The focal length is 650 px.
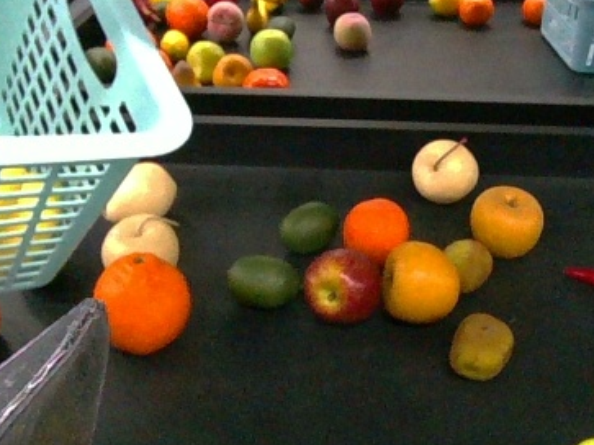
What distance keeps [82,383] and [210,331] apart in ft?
2.043

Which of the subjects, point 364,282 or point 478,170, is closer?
point 364,282

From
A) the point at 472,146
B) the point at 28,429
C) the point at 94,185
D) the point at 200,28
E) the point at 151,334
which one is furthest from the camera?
the point at 200,28

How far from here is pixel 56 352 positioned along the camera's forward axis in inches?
3.39

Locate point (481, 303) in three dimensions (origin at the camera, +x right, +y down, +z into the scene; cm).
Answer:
(20.9, 9.1, 73.6)

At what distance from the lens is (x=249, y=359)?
67.2cm

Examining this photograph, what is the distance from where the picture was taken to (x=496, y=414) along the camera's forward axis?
60.9 cm

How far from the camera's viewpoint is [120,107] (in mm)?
448

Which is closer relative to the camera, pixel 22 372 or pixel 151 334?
pixel 22 372

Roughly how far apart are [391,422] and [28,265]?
13.52 inches

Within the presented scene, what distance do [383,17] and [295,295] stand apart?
121.5cm

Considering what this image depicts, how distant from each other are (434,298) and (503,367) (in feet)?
0.310

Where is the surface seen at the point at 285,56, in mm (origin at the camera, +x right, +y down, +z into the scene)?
(-24, -349, 1352)

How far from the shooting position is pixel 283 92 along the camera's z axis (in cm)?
109.5

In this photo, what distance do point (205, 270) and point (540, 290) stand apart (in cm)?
39.4

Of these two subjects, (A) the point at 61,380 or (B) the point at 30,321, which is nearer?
(A) the point at 61,380

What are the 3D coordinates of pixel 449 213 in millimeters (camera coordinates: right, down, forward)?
(210, -13, 893)

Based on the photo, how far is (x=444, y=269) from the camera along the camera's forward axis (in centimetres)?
69.0

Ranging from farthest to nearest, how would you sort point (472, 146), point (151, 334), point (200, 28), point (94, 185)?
point (200, 28), point (472, 146), point (151, 334), point (94, 185)

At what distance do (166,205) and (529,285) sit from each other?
45.7 centimetres

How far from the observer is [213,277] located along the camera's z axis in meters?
0.782

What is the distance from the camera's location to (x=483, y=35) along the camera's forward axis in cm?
159.4

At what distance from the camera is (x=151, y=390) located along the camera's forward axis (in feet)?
2.113
